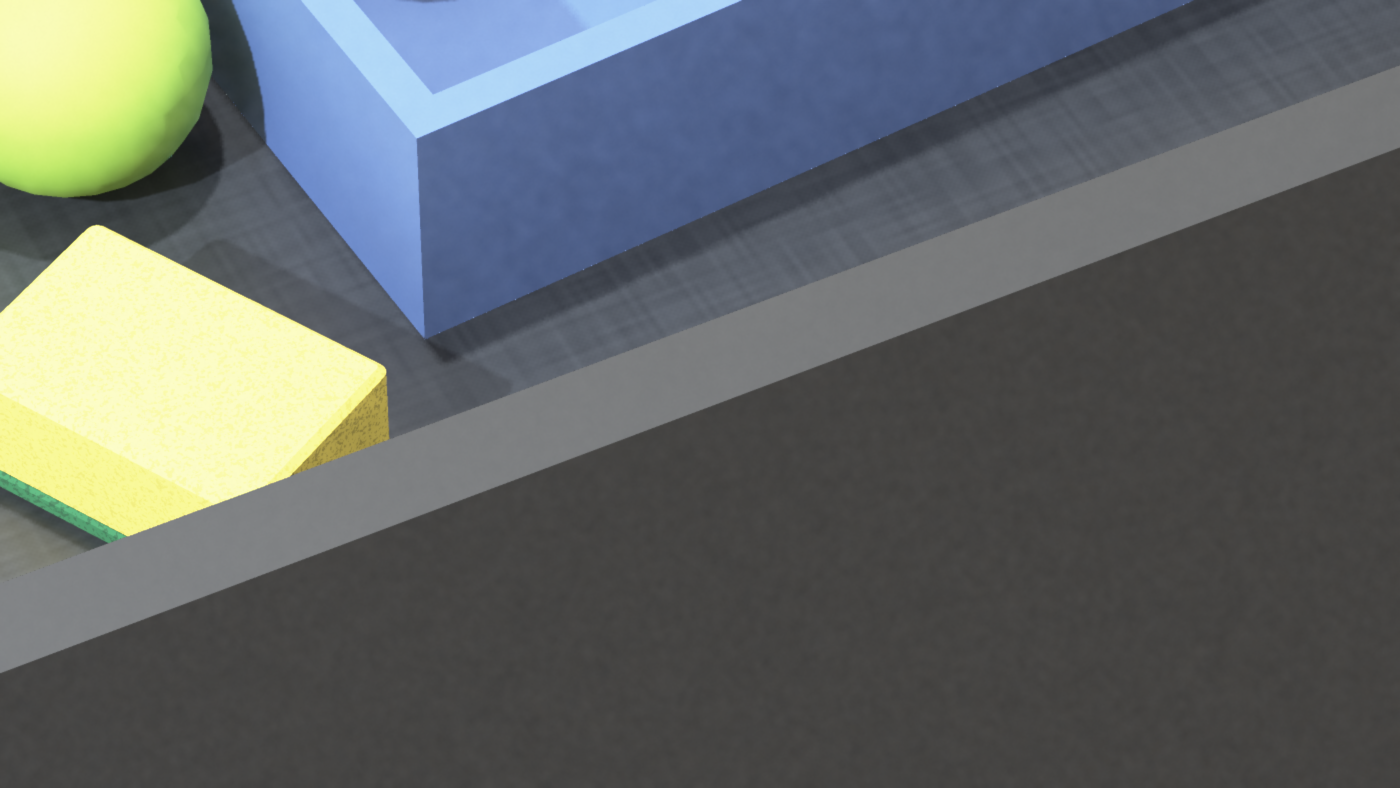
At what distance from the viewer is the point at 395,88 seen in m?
1.44

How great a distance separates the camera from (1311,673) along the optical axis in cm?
122.5

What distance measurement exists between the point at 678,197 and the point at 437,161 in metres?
0.09

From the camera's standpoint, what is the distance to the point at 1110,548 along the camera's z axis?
115.5 cm

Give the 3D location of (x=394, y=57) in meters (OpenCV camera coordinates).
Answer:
(-0.079, -0.087, 1.443)

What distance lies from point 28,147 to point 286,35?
0.07 metres

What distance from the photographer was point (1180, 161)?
43.49 inches

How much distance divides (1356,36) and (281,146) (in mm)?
303

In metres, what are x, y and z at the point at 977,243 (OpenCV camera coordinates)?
(0.054, -0.029, 1.089)

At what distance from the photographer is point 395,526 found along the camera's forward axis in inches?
40.87

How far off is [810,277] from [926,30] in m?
0.08

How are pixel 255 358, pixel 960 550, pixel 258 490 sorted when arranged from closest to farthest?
1. pixel 258 490
2. pixel 960 550
3. pixel 255 358

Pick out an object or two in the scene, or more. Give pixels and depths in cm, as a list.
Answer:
- sponge (165, 391): 140.9 cm

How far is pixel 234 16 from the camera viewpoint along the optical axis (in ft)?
4.95

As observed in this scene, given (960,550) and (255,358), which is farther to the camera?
(255,358)

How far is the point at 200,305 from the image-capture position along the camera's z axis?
4.690 ft

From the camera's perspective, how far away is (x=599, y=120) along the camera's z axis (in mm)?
1459

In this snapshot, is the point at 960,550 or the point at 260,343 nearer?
the point at 960,550
